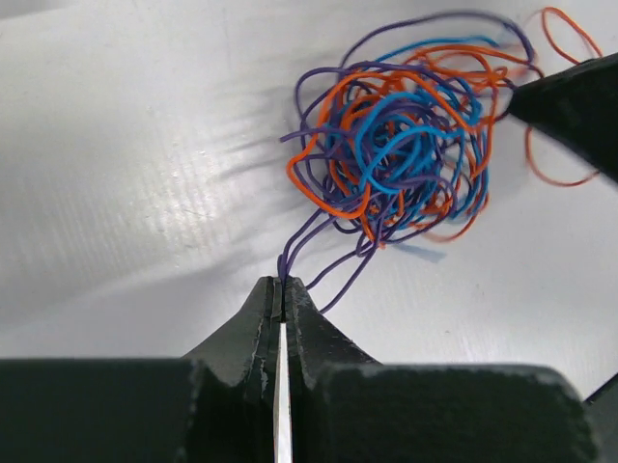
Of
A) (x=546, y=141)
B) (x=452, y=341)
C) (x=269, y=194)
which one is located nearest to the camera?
(x=269, y=194)

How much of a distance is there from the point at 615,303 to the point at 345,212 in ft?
0.858

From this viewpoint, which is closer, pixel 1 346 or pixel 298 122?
pixel 1 346

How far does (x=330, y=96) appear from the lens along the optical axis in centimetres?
18.1

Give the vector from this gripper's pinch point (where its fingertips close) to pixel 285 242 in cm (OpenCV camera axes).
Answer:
(-0.2, -1.5, 3.6)

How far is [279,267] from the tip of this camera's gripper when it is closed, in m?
0.032

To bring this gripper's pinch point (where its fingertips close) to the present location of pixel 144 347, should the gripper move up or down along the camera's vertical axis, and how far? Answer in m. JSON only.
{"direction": "down", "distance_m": 0.025}

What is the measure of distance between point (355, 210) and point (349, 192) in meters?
0.012

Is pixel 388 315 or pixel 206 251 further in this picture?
pixel 388 315

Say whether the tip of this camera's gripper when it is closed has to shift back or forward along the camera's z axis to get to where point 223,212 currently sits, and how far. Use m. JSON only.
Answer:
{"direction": "forward", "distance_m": 0.022}

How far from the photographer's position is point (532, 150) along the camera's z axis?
0.260 metres

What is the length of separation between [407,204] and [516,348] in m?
0.145

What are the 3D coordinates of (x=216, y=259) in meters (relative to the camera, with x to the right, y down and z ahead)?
(-0.038, 0.012, 0.171)

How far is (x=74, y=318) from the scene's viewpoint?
0.480ft

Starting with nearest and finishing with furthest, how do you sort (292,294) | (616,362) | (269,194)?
(292,294)
(269,194)
(616,362)

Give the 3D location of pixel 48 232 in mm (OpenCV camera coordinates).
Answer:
(-91, 0, 141)

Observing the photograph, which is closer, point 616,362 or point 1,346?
point 1,346

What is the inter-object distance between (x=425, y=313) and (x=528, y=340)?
0.297 feet

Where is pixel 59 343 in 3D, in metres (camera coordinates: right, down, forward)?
(-0.089, 0.040, 0.144)

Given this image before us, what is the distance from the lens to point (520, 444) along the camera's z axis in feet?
0.100

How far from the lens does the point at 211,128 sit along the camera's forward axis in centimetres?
16.7

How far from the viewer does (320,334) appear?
0.092m

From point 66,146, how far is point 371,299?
0.148 meters

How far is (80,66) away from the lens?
144 mm

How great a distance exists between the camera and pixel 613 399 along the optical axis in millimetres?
318

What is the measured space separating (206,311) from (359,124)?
97mm

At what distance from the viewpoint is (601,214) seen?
29.8 centimetres
